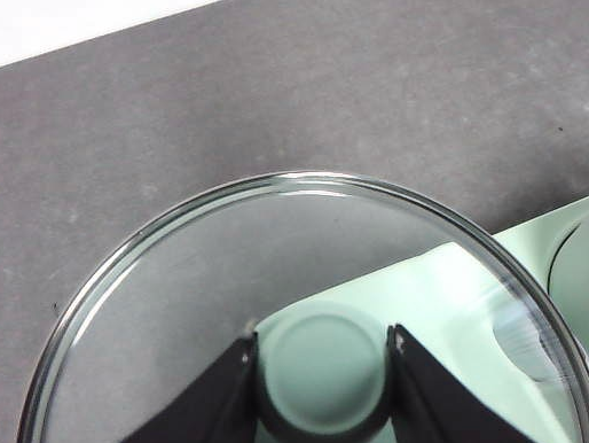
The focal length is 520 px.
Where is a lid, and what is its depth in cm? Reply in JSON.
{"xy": [454, 282], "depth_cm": 16.5}
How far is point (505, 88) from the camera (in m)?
0.500
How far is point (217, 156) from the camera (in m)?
0.466
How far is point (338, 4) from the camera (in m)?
0.555
